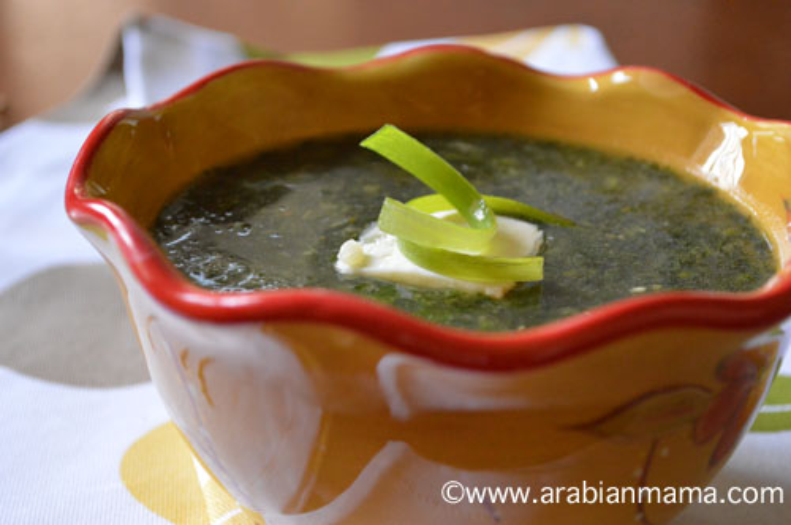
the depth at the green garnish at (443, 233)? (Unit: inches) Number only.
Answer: 10.9
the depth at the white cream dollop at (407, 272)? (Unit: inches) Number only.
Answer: 10.7
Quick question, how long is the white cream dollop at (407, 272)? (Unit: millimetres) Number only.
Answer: 39
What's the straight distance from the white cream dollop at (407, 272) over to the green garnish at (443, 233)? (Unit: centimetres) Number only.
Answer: 1.1
